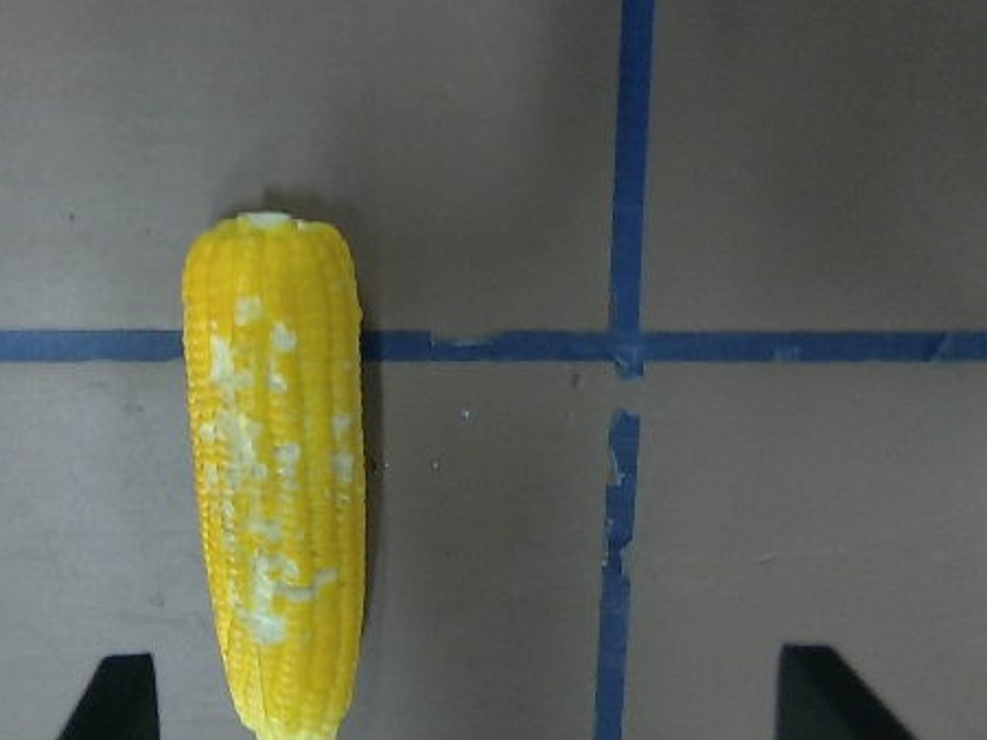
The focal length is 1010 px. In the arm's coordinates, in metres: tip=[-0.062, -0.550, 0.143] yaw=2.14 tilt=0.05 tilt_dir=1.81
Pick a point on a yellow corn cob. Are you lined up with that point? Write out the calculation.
Yellow corn cob: at (270, 274)
Spot straight below the gripper: (396, 421)
Error right in the image ≈ -0.036 m
Error up in the image ≈ 0.054 m
Image right, in the arm's axes = (cos(yaw), sin(yaw)) = (cos(2.14), sin(2.14)) = (-0.539, 0.842)
Image up, in the arm's axes = (-sin(yaw), cos(yaw)) = (-0.842, -0.539)
Move = error right * image right + error up * image up = -0.036 * (-0.539, 0.842) + 0.054 * (-0.842, -0.539) = (-0.026, -0.059) m
Goal = tip + move = (-0.062, -0.550) + (-0.026, -0.059) = (-0.088, -0.609) m
Distance to move = sqrt((-0.026)^2 + (-0.059)^2) = 0.064 m
Lined up (within 0.02 m)? 0.064 >= 0.02, so no
